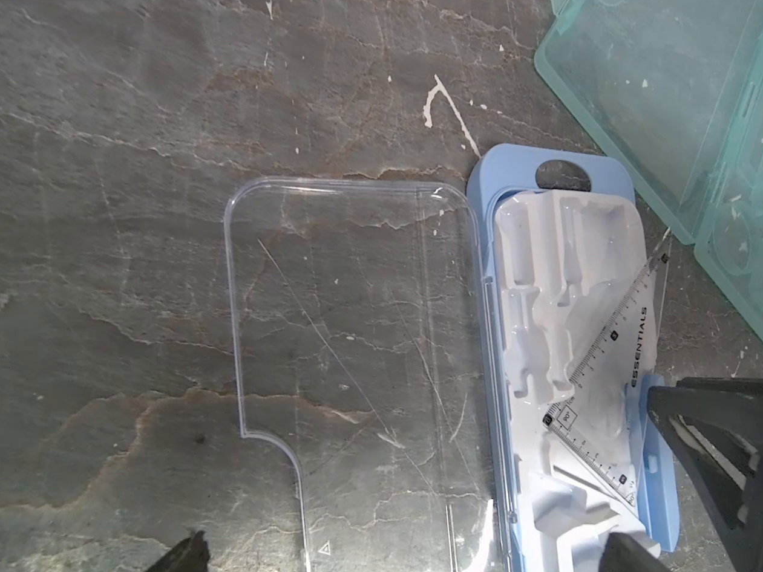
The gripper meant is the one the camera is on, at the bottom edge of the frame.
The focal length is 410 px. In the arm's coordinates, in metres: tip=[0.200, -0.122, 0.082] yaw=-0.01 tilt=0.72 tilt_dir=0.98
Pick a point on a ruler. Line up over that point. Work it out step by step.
Ruler: at (561, 419)
Spot straight below the gripper: (326, 493)
Error right in the picture ≈ 0.105 m
Error up in the picture ≈ 0.024 m
Picture right, in the arm's axes = (cos(yaw), sin(yaw)) = (cos(-0.01), sin(-0.01)) = (1.000, -0.010)
Picture up, in the arm's axes = (-sin(yaw), cos(yaw)) = (0.010, 1.000)
Move = error right × picture right + error up × picture up = 0.105 × (1.000, -0.010) + 0.024 × (0.010, 1.000) = (0.105, 0.023) m
Target = tip + move = (0.200, -0.122) + (0.105, 0.023) = (0.305, -0.099) m
Distance to move = √(0.105² + 0.023²) = 0.107 m
Lined up before the move (within 0.02 m)? 0.107 ≥ 0.02, so no
